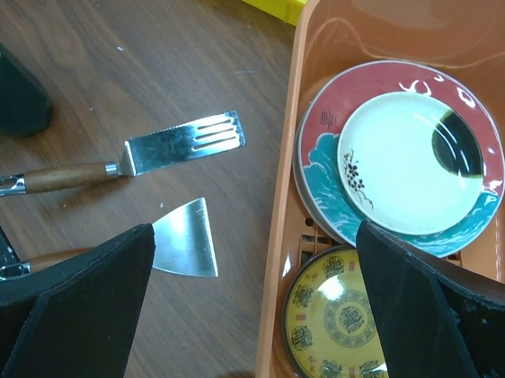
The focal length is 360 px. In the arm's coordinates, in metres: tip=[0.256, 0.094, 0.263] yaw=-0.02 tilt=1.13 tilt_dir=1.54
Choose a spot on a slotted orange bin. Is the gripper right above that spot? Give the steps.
Slotted orange bin: pixel (469, 26)
Going straight down, the gripper lands at: (249, 262)
Error right in the picture ≈ 0.201 m
Error up in the picture ≈ 0.208 m
Picture right, in the arm's axes = (cos(yaw), sin(yaw)) = (cos(-0.02), sin(-0.02)) = (1.000, -0.020)
Picture up, in the arm's axes = (-sin(yaw), cos(yaw)) = (0.020, 1.000)
Move = error right * picture right + error up * picture up = 0.201 * (1.000, -0.020) + 0.208 * (0.020, 1.000) = (0.205, 0.204) m
New position = tip + move = (0.256, 0.094) + (0.205, 0.204) = (0.461, 0.298) m
Length of the move = sqrt(0.205^2 + 0.204^2) = 0.289 m
Lined up (within 0.02 m)? 0.289 >= 0.02, so no
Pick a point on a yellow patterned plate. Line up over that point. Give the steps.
Yellow patterned plate: pixel (332, 340)
Going straight down, the gripper lands at: (249, 262)
Error right in the picture ≈ 0.082 m
Error up in the picture ≈ -0.077 m
Picture right, in the arm's axes = (cos(yaw), sin(yaw)) = (cos(-0.02), sin(-0.02)) = (1.000, -0.020)
Picture up, in the arm's axes = (-sin(yaw), cos(yaw)) = (0.020, 1.000)
Move = error right * picture right + error up * picture up = 0.082 * (1.000, -0.020) + (-0.077) * (0.020, 1.000) = (0.080, -0.079) m
New position = tip + move = (0.256, 0.094) + (0.080, -0.079) = (0.336, 0.015) m
Length of the move = sqrt(0.080^2 + (-0.079)^2) = 0.112 m
Lined up before the move (within 0.02 m)? 0.112 >= 0.02, so no
